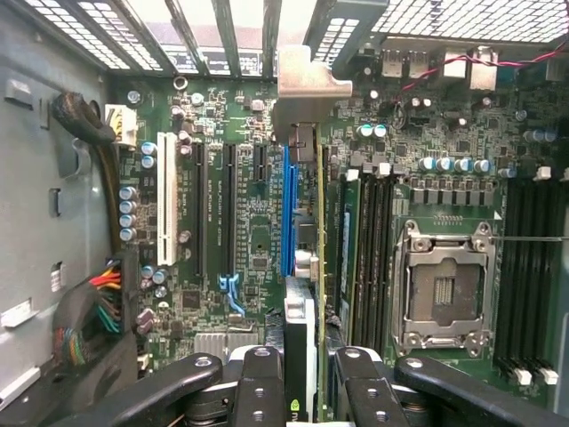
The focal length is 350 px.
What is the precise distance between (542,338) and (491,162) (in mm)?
139

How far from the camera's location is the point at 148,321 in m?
0.24

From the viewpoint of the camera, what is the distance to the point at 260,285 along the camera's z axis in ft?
0.81

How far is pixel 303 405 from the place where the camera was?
0.12 m

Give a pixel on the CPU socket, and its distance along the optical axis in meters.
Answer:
(442, 285), 0.255 meters

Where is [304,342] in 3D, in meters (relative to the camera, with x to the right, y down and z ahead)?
(0.007, 0.044, 0.124)

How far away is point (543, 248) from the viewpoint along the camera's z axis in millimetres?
257

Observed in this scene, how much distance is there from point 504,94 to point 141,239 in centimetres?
27.5

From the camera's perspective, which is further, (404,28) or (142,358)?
(142,358)

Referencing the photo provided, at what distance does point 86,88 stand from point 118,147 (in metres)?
0.04

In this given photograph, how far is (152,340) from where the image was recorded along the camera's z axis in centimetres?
24.5

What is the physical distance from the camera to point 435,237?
0.810 feet

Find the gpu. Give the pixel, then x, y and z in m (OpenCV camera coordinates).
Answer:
[301, 325], at (0.006, 0.038, 0.124)

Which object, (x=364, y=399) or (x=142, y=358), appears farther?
(x=142, y=358)

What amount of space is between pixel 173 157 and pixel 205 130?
1.12 inches

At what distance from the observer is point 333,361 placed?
11.2 cm

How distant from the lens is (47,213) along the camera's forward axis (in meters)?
0.17

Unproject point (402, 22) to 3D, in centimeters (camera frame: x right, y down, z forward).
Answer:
(6.4, -10.6, 18.8)

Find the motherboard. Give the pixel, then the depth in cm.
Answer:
(241,294), 24.7 cm

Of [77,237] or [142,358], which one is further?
[142,358]
